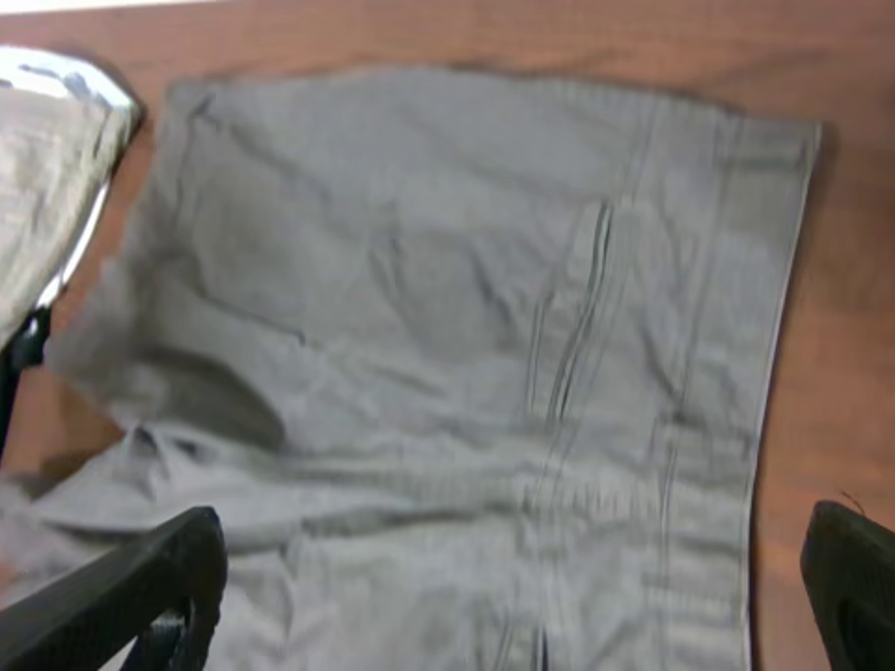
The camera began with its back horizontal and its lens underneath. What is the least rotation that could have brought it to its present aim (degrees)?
30 deg
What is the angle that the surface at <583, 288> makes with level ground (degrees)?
0 deg
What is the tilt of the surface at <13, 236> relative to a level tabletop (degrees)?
13 deg
